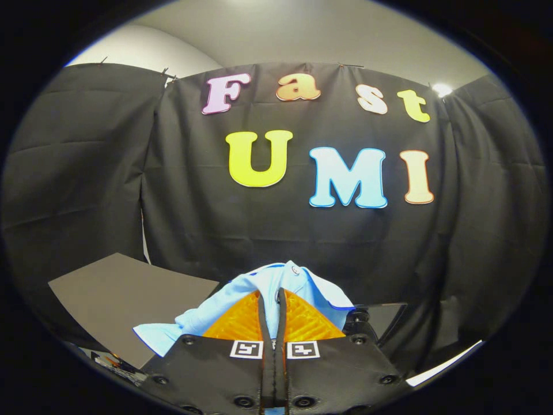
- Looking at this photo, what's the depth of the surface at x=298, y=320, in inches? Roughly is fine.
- 4 inches
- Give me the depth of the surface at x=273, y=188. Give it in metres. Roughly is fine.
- 0.85 metres
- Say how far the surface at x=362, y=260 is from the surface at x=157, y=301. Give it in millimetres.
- 803 millimetres
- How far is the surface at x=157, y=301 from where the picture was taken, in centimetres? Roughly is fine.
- 26 centimetres
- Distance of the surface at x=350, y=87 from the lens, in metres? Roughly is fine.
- 0.74 metres
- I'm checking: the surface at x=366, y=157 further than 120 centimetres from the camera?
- Nope
